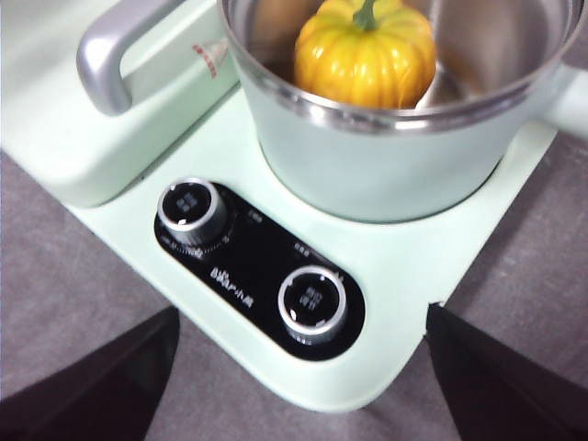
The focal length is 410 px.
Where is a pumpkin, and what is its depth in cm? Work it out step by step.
Position in the image: (364, 52)
Endpoints: (294, 54), (435, 54)
Span in the image = 435 - 294 = 141 px
Physical span ≈ 7.5 cm
Depth = focal length · physical span / span in the image = 410 · 7.5 / 141 = 21.8 cm
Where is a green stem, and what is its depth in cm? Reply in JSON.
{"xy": [364, 18], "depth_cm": 21.8}
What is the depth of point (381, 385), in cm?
19.5
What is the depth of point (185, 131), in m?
0.27
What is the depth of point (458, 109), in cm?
15.2
